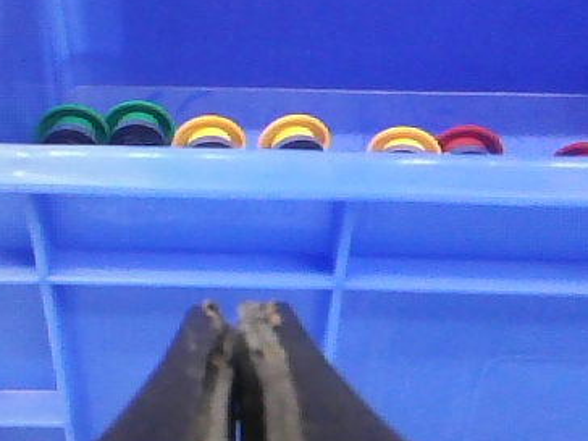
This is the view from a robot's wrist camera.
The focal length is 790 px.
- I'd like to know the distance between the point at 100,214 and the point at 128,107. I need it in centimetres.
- 25.6 cm
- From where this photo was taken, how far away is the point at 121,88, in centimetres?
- 48.2 cm
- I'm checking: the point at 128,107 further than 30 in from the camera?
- no
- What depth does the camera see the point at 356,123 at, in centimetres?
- 46.9 cm
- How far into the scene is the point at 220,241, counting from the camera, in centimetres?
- 17.1 cm
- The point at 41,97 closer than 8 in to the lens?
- no
